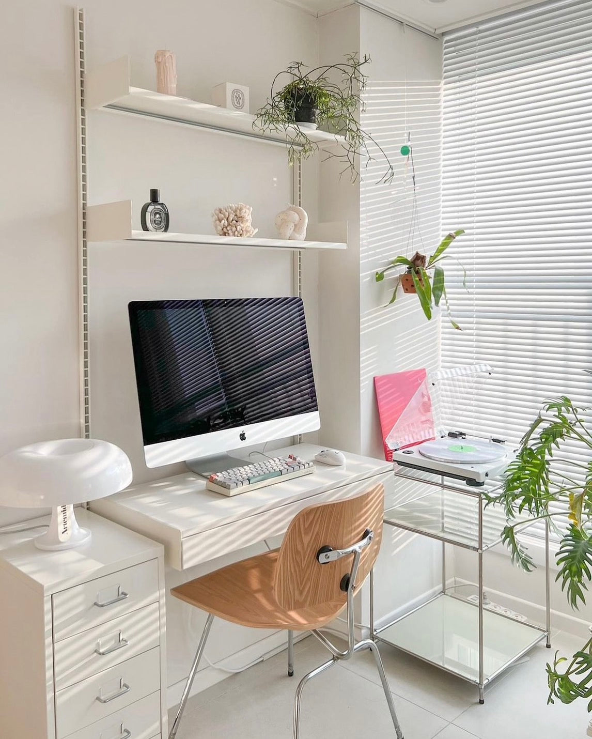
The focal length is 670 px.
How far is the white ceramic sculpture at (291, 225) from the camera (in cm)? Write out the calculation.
Opposite edges: (292, 205), (292, 240)
Real size ≈ 12.5 cm
Size in the image = 240 − 205 = 35 px
Distance = focal length × real size / size in the image = 670 × 12.5 / 35 = 239.3 cm
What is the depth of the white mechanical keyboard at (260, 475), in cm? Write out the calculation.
Opposite edges: (206, 489), (311, 461)
Real size ≈ 33.8 cm
Size in the image = √((311 − 206)² + (489 − 461)²) = 109 px
Distance = focal length × real size / size in the image = 670 × 33.8 / 109 = 207.8 cm
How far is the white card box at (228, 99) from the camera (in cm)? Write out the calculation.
Opposite edges: (212, 97), (249, 97)
Real size ≈ 12.4 cm
Size in the image = 249 − 212 = 37 px
Distance = focal length × real size / size in the image = 670 × 12.4 / 37 = 224.5 cm
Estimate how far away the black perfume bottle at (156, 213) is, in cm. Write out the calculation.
Opposite edges: (154, 188), (154, 232)
Real size ≈ 12.8 cm
Size in the image = 232 − 188 = 44 px
Distance = focal length × real size / size in the image = 670 × 12.8 / 44 = 194.9 cm
